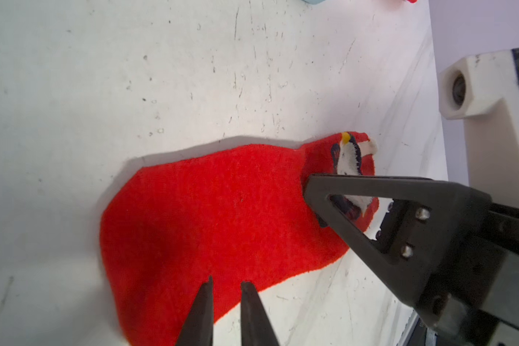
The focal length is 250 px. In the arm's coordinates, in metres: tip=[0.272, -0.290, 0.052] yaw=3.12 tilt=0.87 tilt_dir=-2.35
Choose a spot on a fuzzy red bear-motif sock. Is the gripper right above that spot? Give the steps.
Fuzzy red bear-motif sock: pixel (215, 215)
Spot straight below the gripper: (192, 275)
Gap right in the picture: about 0.013 m
Gap up in the picture: about 0.025 m
Picture right, in the arm's axes = (cos(yaw), sin(yaw)) = (cos(3.12), sin(3.12)) = (-1.000, 0.022)
Picture up, in the arm's axes = (-sin(yaw), cos(yaw)) = (-0.022, -1.000)
Move = gap right * picture right + gap up * picture up = 0.013 * (-1.000, 0.022) + 0.025 * (-0.022, -1.000) = (-0.014, -0.025) m
Target = tip + move = (0.272, -0.290) + (-0.014, -0.025) = (0.258, -0.315) m
Length of the move = sqrt((-0.014)^2 + (-0.025)^2) = 0.029 m
Lined up (within 0.02 m)? 0.029 >= 0.02, so no
